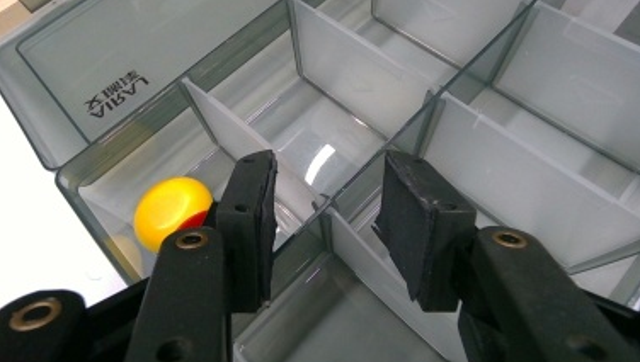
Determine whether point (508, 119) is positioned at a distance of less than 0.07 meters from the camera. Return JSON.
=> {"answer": false}
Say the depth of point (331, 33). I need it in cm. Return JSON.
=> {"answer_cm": 12.7}
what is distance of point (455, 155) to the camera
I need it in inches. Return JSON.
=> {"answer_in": 4.9}
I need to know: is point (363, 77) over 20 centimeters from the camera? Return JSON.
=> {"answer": false}
